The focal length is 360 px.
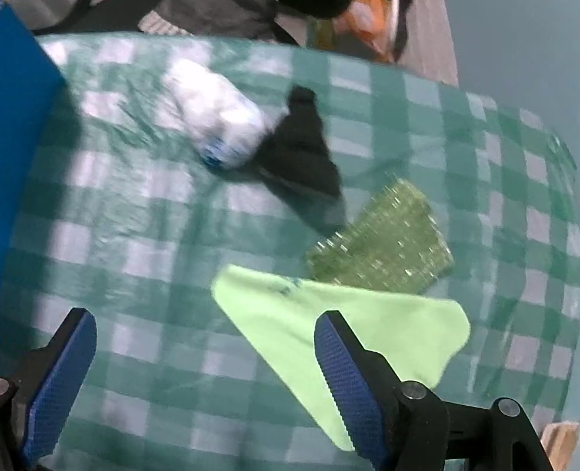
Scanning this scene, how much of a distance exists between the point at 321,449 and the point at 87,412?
6.93 inches

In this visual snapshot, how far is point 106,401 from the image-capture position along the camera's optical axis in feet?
0.72

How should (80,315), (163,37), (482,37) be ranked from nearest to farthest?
(80,315) < (163,37) < (482,37)

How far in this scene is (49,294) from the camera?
22.7cm

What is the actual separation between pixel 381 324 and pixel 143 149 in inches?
8.58

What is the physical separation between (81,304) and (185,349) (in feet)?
0.28

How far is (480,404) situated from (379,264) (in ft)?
0.53

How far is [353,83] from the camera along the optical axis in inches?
11.43

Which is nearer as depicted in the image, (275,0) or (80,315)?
(80,315)

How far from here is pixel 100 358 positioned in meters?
0.23

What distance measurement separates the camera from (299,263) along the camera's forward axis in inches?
10.14

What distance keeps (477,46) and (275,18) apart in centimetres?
40.4

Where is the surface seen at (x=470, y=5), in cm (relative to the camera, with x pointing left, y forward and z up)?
(-41.3, 58.3, 45.9)

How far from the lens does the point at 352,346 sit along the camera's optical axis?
3.82 inches

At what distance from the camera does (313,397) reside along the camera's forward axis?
242 millimetres

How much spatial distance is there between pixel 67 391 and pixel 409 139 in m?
0.29

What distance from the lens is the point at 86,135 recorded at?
0.827ft

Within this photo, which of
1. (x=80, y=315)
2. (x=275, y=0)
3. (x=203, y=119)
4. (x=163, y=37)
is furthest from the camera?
(x=275, y=0)

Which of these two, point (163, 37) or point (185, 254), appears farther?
point (163, 37)

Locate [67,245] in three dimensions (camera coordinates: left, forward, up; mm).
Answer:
(165, 236, -9)

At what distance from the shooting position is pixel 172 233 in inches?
9.79

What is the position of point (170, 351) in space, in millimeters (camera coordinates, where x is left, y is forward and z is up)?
(80, 234, -82)
